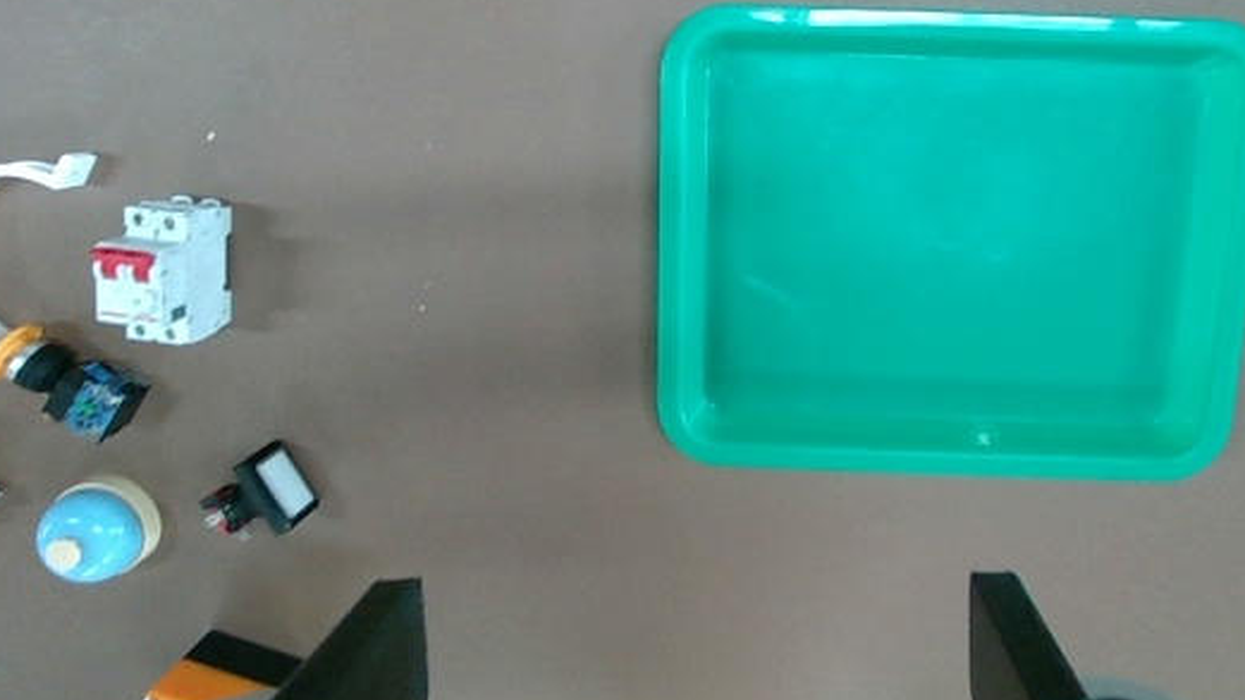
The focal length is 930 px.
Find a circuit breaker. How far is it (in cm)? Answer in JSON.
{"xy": [161, 275], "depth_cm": 49.2}
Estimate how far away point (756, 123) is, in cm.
53.0
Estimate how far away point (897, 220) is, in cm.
53.8
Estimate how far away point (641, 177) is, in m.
0.537
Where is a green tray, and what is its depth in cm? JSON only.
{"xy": [961, 232], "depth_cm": 53.8}
